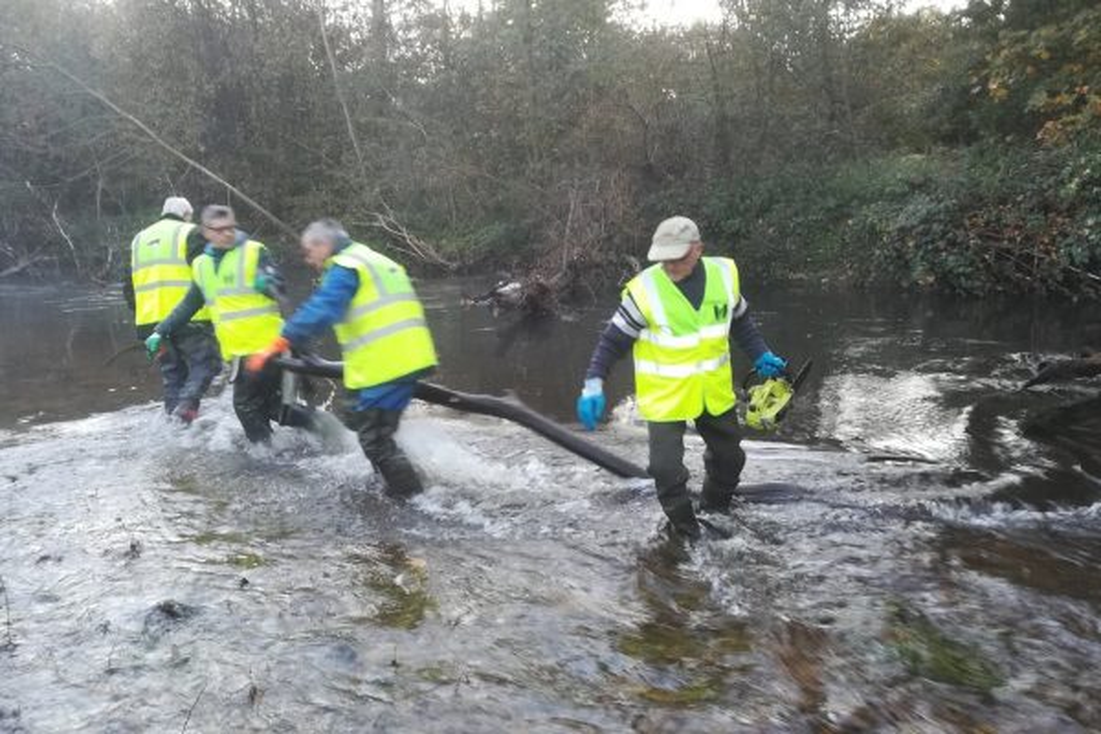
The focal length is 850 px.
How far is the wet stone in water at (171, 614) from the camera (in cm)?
387.1
